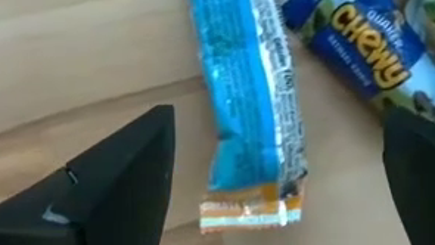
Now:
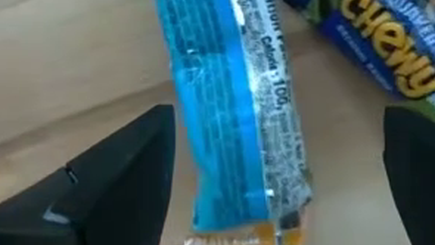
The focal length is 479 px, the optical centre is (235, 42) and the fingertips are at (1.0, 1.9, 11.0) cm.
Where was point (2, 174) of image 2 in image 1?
[35, 149]
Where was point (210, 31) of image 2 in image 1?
[235, 30]
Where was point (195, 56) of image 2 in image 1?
[222, 48]
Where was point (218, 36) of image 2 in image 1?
[241, 34]
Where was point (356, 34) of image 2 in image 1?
[343, 41]
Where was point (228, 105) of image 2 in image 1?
[248, 83]
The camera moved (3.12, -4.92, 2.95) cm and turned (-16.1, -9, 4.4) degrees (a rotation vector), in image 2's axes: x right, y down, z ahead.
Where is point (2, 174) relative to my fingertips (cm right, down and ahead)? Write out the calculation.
In image 1: (35, 149)
Lens distortion: small
Corrected for the turn = (35, 149) rotated by (16.1, 9, -4.4) degrees = (126, 22)
Shift in y = 22 - 174 = -152 px
Pixels from centre = 22 - 42 = -20 px
Depth = (focal length * move down - pixels from centre * move ahead) / shift = (479 * (-4.92) - (-20) * 2.95) / (-152) = (-2356.68 - (-59)) / (-152) = -2297.68 / (-152) = 15.1 cm
Right of the camera = (x - centre x) * depth / focal length = (2 - 235) * 15.1 / 479 = -7.3 cm
Down from the camera = (y - centre y) * depth / focal length = (174 - 42) * 15.1 / 479 = 4.2 cm
From the fingertips = (right, down, depth) - fingertips = (-7.3, 4.2, 15.1) - (1.0, 1.9, 11.0) = (-8.3, 2.3, 4.1) cm
Is that point where the fingertips would close? no
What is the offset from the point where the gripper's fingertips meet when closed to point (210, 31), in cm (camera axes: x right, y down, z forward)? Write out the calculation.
In image 1: (235, 30)
Lens distortion: small
Corrected for the turn = (235, 30) rotated by (16.1, 9, -4.4) degrees = (307, -114)
Shift in y = -114 - 31 = -145 px
Pixels from centre = -114 - 42 = -156 px
Depth = (focal length * move down - pixels from centre * move ahead) / shift = (479 * (-4.92) - (-156) * 2.95) / (-145) = (-2356.68 - (-460.2)) / (-145) = -1896.48 / (-145) = 13.1 cm
Right of the camera = (x - centre x) * depth / focal length = (210 - 235) * 13.1 / 479 = -0.7 cm
Down from the camera = (y - centre y) * depth / focal length = (31 - 42) * 13.1 / 479 = -0.3 cm
From the fingertips = (right, down, depth) - fingertips = (-0.7, -0.3, 13.1) - (1.0, 1.9, 11.0) = (-1.7, -2.2, 2.1) cm
Is that point where the fingertips would close? no
